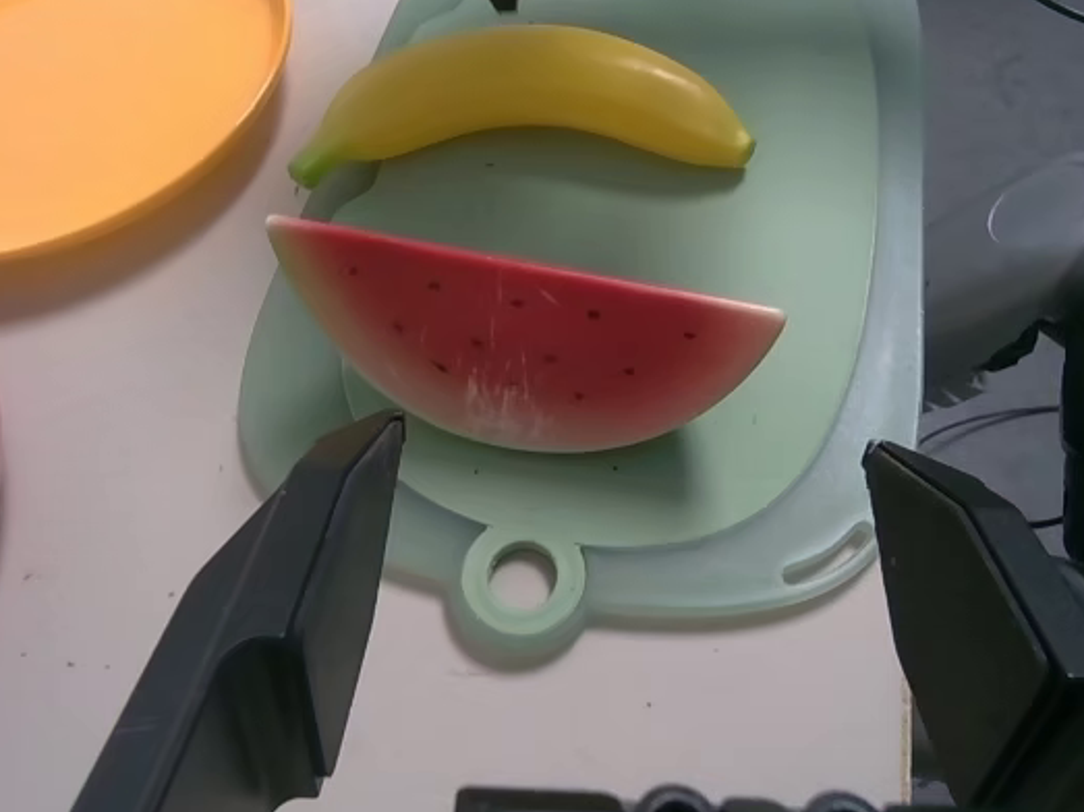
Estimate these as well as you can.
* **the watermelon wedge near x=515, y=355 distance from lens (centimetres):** 20.4
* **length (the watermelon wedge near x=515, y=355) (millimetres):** 106
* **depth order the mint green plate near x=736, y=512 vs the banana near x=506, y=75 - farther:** banana
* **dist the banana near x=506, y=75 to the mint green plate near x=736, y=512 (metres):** 0.172
